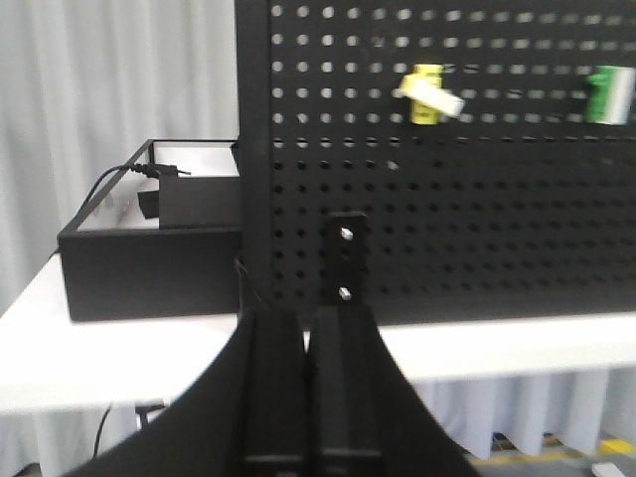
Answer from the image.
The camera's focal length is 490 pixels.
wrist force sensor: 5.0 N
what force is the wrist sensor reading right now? The wrist force sensor reads 5.0 N.
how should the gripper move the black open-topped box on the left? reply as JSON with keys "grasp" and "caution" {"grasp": "pinch one side wall from above and slide it slowly", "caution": "keep it level and don't snag the cable at its edge"}
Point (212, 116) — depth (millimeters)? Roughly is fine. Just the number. 1044
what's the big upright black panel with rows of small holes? a pegboard
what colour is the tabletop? white
